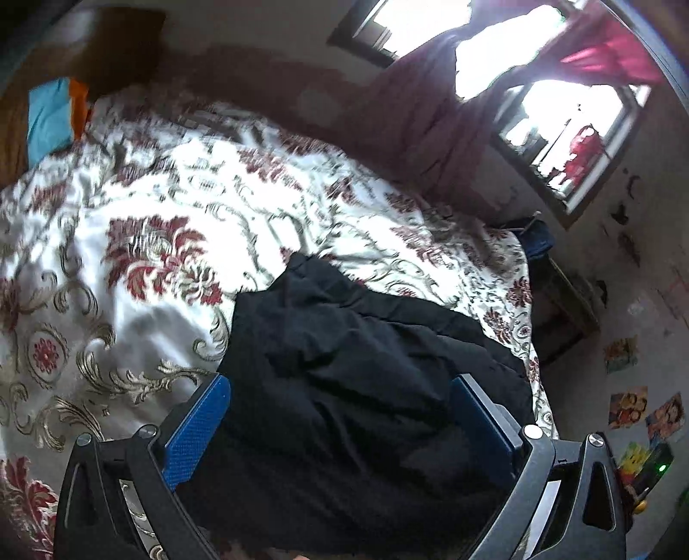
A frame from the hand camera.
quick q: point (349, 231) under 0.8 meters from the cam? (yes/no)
Yes
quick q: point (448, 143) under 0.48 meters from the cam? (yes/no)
No
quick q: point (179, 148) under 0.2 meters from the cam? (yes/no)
No
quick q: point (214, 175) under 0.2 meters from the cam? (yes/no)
No
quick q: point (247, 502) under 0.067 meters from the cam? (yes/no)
No
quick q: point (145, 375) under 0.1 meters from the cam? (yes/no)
No
